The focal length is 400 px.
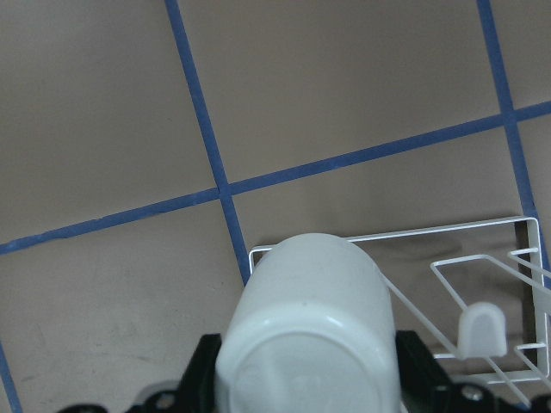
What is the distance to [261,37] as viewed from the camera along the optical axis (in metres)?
0.32

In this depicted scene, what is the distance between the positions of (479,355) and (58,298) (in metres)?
0.33

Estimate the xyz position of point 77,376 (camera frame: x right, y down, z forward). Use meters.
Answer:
(-0.181, 0.154, 0.354)

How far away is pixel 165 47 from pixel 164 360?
0.27 m

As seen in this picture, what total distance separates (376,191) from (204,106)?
15.8cm

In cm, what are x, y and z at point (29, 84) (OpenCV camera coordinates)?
(-21.3, -10.1, 33.6)

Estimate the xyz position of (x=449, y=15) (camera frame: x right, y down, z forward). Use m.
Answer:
(0.132, -0.148, 0.311)

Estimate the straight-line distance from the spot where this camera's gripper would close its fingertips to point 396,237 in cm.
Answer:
19.0

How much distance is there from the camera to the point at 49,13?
1.083ft

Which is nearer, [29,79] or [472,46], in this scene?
[472,46]

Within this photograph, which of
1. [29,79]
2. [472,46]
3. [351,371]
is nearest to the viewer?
[351,371]

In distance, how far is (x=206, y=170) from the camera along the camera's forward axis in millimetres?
333

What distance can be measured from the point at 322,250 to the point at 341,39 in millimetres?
217

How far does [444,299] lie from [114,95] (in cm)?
32.2

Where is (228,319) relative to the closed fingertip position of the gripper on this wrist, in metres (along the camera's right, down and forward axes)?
(-0.055, 0.039, 0.182)

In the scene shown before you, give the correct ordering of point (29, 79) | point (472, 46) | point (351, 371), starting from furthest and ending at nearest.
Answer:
point (29, 79) → point (472, 46) → point (351, 371)

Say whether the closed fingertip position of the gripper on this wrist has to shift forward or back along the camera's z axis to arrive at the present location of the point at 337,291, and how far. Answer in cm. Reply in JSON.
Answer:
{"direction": "back", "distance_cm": 2.2}

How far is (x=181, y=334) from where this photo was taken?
0.34 metres

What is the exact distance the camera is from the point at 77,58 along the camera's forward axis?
13.06 inches

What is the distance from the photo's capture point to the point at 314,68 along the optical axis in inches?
12.62

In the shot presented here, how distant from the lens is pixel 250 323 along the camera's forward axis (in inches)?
5.19

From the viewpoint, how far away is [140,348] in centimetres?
34.8

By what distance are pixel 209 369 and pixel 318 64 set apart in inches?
10.18

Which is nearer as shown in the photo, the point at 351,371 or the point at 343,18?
the point at 351,371

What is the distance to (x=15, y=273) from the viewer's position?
1.148ft

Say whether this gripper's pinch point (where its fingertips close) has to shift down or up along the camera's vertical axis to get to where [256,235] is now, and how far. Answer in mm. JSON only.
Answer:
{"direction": "up", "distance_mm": 34}

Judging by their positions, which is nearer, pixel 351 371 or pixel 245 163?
pixel 351 371
